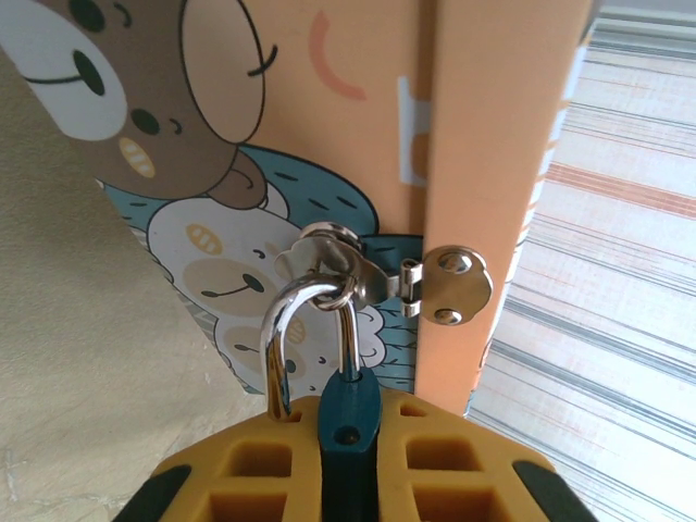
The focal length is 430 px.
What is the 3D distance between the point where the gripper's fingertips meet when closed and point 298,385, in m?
0.034

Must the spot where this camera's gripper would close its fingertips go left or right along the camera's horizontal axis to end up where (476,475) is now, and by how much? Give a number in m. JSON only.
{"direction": "right", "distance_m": 0.018}

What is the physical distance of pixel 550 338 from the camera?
2.144ft

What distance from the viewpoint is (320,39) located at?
0.151 feet

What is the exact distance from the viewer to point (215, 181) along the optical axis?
0.068m

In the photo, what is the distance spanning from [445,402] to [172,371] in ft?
0.390

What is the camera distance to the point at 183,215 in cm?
7.8

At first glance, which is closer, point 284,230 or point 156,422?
point 284,230

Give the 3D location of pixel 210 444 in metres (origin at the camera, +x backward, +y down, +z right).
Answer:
(-0.070, 0.031, -0.022)

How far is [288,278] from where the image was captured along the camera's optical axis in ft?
0.267

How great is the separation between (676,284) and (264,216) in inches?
28.55

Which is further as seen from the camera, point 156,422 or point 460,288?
point 156,422

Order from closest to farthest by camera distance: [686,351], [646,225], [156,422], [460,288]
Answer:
[460,288] → [156,422] → [686,351] → [646,225]

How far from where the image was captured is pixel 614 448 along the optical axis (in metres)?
0.602

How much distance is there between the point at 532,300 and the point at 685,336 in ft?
0.667

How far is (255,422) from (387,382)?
44 millimetres

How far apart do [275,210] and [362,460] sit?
4.2 cm

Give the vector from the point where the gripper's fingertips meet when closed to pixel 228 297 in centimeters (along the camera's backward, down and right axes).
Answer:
(-0.4, -2.5, -2.7)

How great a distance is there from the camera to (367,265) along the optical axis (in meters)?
0.070

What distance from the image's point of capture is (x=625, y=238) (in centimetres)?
63.5

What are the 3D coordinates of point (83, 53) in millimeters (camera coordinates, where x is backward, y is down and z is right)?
(-55, -27, -34)

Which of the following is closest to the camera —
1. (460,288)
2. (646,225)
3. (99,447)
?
(460,288)

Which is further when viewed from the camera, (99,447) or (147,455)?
(147,455)

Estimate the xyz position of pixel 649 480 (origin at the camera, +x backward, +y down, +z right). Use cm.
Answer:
(-58.1, 30.7, 42.4)

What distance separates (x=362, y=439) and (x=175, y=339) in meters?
0.127

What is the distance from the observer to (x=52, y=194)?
0.112 metres

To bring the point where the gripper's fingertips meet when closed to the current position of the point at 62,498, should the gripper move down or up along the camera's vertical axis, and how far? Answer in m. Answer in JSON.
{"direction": "down", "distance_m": 0.052}
